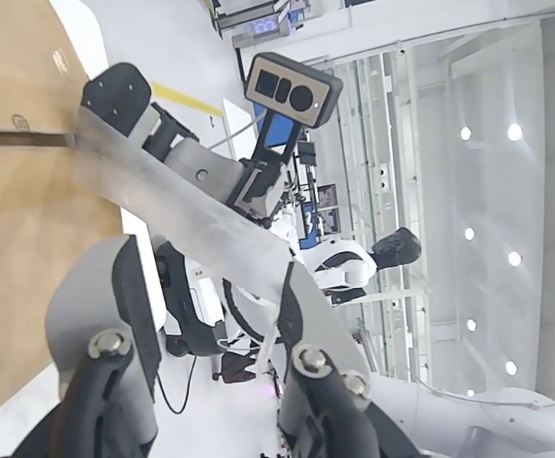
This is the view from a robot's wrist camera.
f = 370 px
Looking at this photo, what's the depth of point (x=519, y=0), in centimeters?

about 442.5 cm

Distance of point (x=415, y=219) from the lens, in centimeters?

about 635.5 cm

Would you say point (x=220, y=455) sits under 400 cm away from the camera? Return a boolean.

true

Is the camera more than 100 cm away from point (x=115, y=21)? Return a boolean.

true

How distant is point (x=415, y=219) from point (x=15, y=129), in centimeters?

about 660.6 cm

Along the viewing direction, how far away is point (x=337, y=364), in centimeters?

about 9.0 cm

